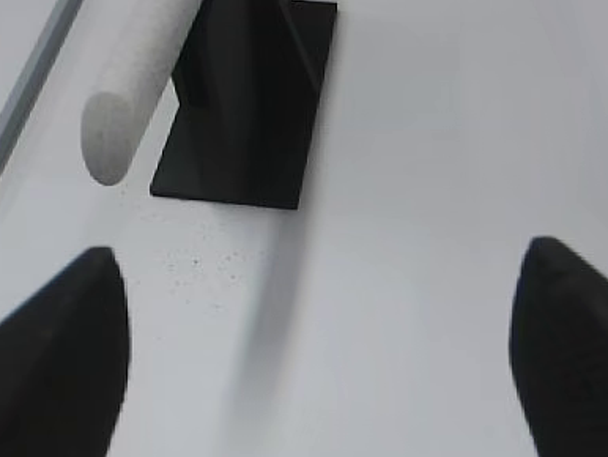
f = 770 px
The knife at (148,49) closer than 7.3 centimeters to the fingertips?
no
